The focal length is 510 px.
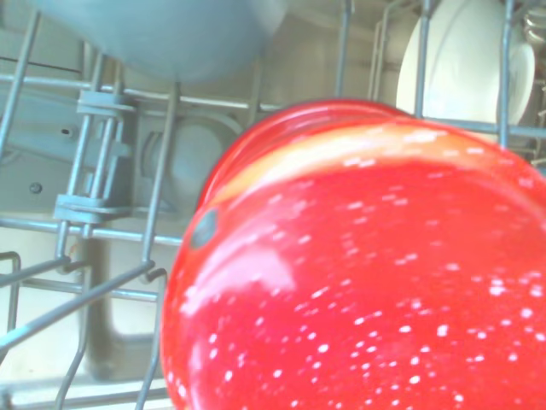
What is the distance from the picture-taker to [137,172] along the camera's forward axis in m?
0.213

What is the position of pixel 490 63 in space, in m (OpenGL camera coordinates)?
(0.169, 0.116, -0.415)

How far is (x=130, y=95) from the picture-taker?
0.669 ft

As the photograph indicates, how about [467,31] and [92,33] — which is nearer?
[92,33]

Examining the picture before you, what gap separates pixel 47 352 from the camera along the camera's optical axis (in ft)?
1.240

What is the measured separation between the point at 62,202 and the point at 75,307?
0.199 ft

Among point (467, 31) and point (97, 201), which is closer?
point (97, 201)

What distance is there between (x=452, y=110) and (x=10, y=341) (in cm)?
38.2

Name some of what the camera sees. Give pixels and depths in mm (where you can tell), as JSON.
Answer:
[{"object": "mug cup", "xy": [358, 283]}, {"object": "rack", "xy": [103, 206], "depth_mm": 191}]

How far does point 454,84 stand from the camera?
1.376 feet

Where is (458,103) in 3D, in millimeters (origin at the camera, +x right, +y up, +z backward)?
(145, 85, -421)

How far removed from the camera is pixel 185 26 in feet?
0.461

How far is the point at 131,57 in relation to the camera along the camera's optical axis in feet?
0.521

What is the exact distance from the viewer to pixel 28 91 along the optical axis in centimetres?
23.2

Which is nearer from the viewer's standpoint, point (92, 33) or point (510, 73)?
point (92, 33)

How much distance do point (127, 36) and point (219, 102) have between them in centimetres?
6.7

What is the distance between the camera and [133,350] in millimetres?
405

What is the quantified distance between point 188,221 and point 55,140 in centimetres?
7.9
